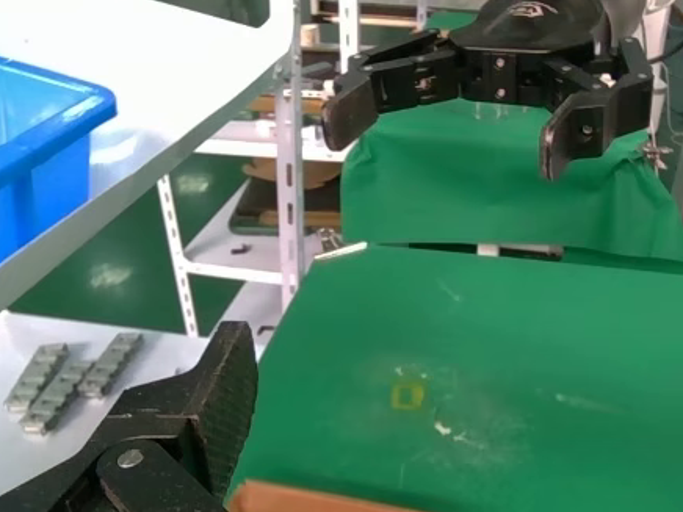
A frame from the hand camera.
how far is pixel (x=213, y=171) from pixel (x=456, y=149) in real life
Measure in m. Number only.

1.98

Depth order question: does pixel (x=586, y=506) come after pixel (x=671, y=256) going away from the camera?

No.

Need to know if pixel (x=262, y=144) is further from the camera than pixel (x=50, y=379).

Yes.

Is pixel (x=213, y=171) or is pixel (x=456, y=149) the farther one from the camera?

pixel (x=213, y=171)

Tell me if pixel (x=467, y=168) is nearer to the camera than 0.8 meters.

No.

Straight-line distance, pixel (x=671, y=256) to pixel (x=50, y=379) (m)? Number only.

1.12

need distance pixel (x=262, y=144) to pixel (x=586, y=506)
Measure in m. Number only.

1.23

